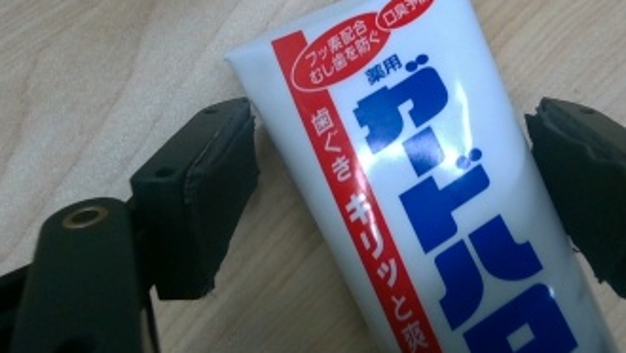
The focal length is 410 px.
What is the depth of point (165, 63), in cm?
10.7
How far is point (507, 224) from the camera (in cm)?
8.1
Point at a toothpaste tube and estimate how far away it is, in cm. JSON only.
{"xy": [372, 82], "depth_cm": 8.6}
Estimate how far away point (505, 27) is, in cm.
11.2
